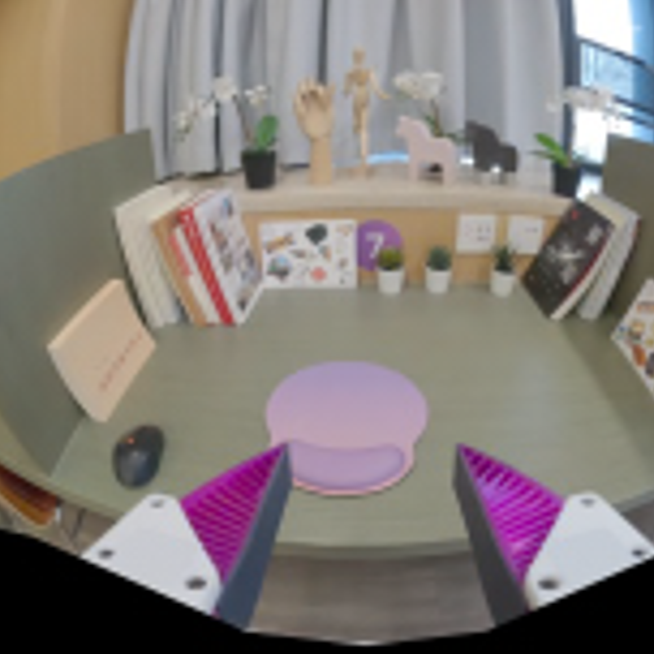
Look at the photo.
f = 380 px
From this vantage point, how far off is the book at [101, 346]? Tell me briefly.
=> The depth of the book at [101, 346] is 21.8 in.
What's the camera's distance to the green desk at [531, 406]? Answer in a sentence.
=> From where the picture was taken, the green desk at [531, 406] is about 19.6 in away.
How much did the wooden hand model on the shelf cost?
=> The price of the wooden hand model cannot be determined from the photo.
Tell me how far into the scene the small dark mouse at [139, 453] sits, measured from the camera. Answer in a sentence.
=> Seen from the camera, the small dark mouse at [139, 453] lies at a depth of 17.2 in.
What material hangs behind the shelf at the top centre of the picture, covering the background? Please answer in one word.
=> Curtain
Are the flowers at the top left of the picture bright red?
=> No, they are white.
